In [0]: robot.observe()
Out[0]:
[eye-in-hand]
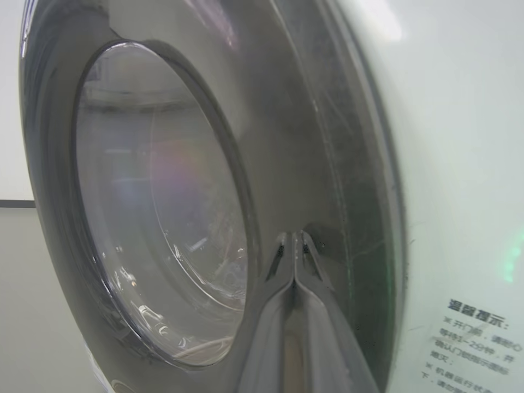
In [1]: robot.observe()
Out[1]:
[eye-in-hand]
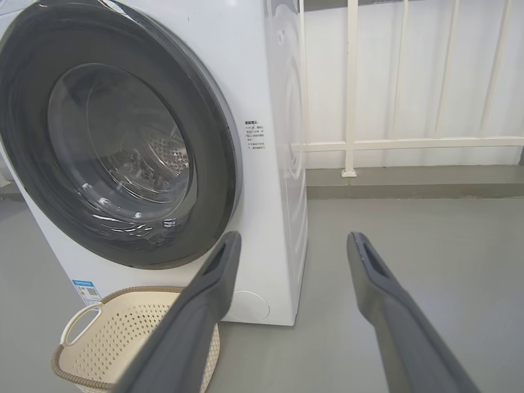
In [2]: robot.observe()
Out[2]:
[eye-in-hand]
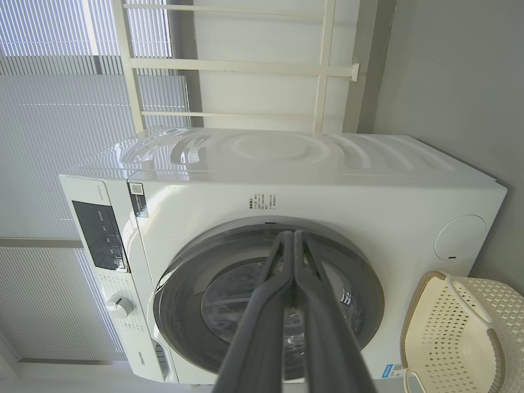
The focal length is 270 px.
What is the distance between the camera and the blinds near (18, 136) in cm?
Approximately 122.6 centimeters
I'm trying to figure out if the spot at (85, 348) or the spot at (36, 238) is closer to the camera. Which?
The spot at (36, 238)
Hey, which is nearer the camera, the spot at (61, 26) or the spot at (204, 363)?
The spot at (204, 363)
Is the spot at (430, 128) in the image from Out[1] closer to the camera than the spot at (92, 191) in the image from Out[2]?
No
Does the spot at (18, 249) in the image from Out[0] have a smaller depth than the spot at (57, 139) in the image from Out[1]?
No
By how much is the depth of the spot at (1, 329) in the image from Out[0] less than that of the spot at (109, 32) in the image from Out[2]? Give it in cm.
38.7 centimeters
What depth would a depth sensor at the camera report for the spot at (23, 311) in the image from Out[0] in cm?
Approximately 74.6 centimeters
